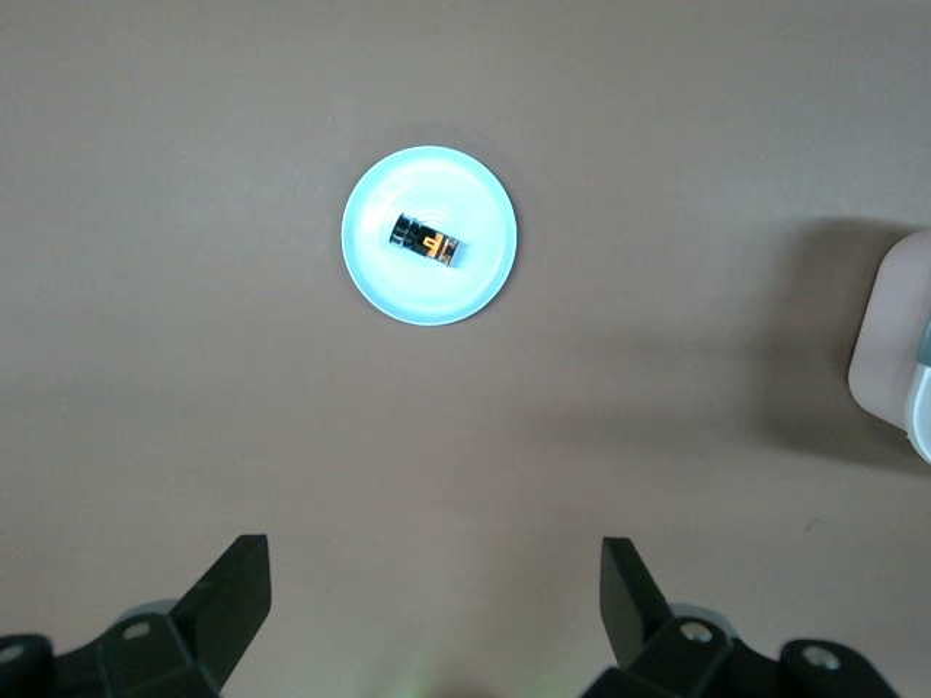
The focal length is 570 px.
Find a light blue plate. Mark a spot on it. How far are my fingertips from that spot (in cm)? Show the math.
Where the fingertips would meet: pixel (434, 568), depth ≈ 16.4 cm
Light blue plate: pixel (434, 185), depth ≈ 59.2 cm
Ahead = object depth − fingertip depth = 59.2 − 16.4 = 42.8 cm
Right of the fingertips ≈ -2.7 cm
Down from the fingertips ≈ -24.1 cm
Distance = √(ahead² + right² + down²) = √(42.8² + (-2.7)² + (-24.1)²) = 49.2 cm
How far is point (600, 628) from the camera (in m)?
0.673
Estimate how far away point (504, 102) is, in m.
0.583
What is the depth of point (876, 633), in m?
0.653
